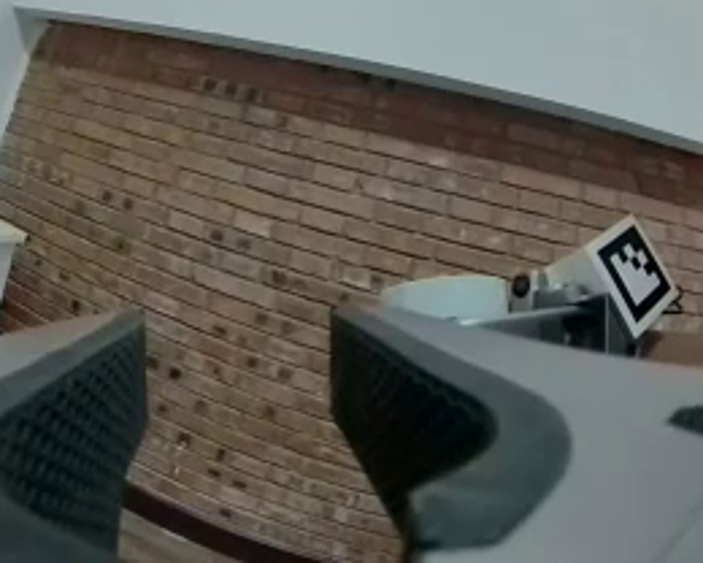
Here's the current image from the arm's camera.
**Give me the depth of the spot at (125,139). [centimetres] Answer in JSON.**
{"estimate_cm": 100.0}

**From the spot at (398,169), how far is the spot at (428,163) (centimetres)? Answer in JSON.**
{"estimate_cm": 7.8}

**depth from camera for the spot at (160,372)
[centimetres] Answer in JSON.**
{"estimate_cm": 109.4}

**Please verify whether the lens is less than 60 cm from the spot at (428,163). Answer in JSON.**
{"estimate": false}

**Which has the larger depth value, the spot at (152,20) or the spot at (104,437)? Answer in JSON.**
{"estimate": "spot at (152,20)"}

